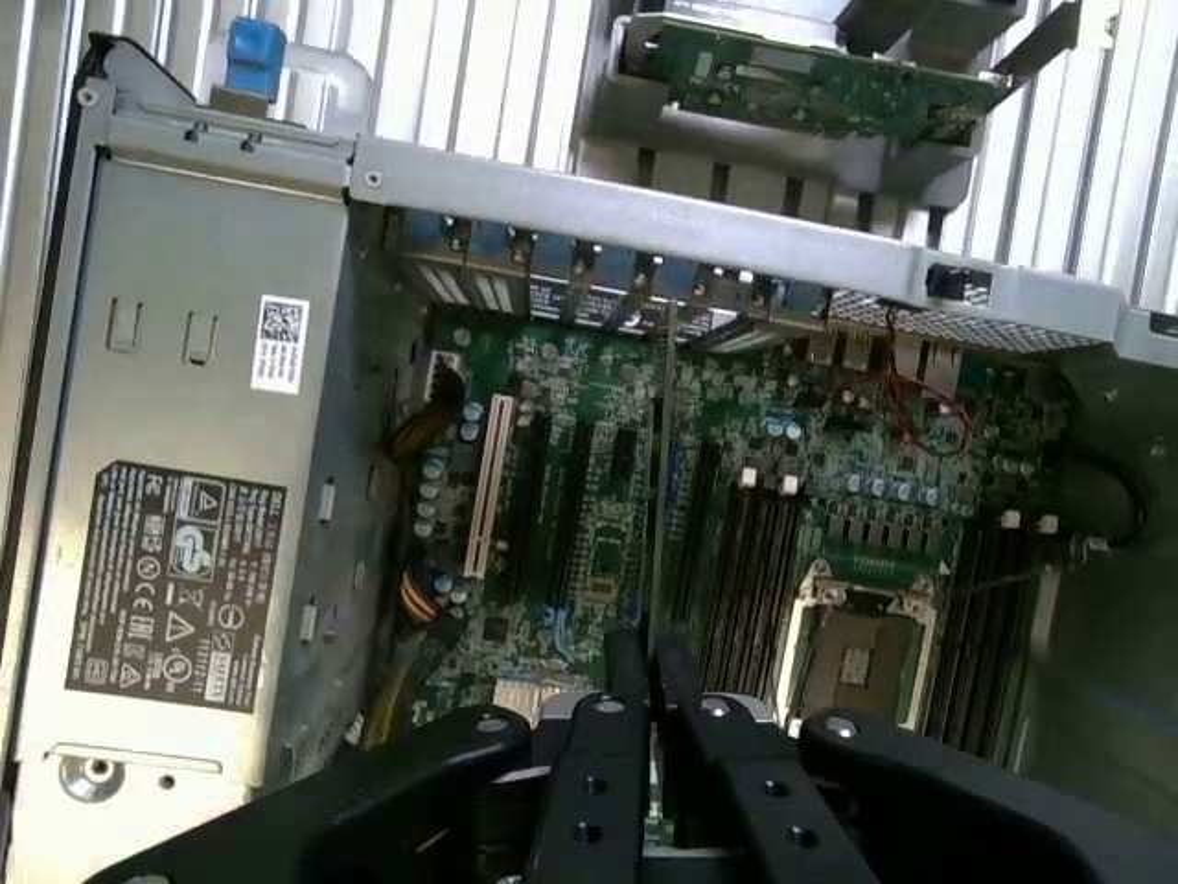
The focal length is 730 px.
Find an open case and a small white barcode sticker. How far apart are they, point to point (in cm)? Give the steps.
Open case: at (737, 225), depth ≈ 20.2 cm
Small white barcode sticker: at (286, 345), depth ≈ 19.7 cm
Difference in the image plane ≈ 12.9 cm
Depth difference = 20.2 - 19.7 = 0.5 cm
Distance = sqrt(difference in the image plane^2 + depth difference^2) = sqrt(12.9^2 + 0.5^2) = 12.9 cm
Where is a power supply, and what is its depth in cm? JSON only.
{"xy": [184, 258], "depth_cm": 19.3}
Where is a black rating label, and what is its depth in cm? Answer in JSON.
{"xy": [175, 586], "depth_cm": 19.7}
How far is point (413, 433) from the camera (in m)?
0.28
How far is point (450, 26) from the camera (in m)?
0.36
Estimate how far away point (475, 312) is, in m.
0.35
